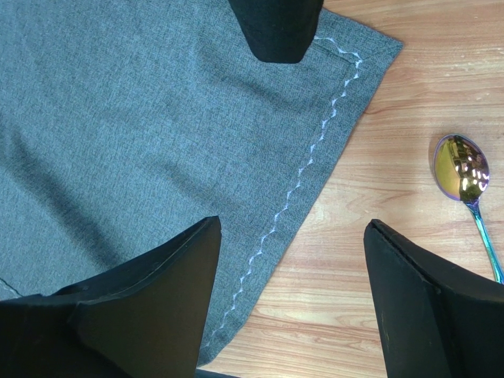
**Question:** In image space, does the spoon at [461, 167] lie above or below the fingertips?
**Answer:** above

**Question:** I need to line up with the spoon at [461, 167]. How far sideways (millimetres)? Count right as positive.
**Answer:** 113

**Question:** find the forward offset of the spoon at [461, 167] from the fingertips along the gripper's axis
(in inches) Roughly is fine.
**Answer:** 3

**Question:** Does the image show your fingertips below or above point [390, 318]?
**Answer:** above

